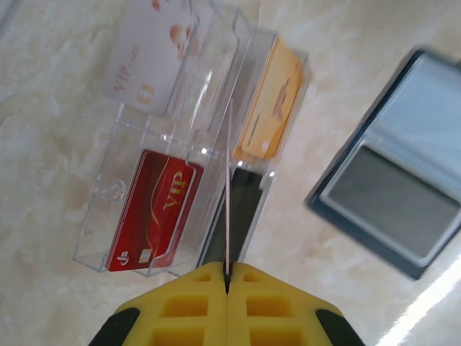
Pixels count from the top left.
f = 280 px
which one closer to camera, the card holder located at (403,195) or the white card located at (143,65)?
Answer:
the white card
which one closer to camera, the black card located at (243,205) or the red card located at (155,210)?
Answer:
the red card
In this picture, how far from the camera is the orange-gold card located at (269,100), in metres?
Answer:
around 0.222 m
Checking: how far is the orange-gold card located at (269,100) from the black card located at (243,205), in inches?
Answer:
around 3.4 in
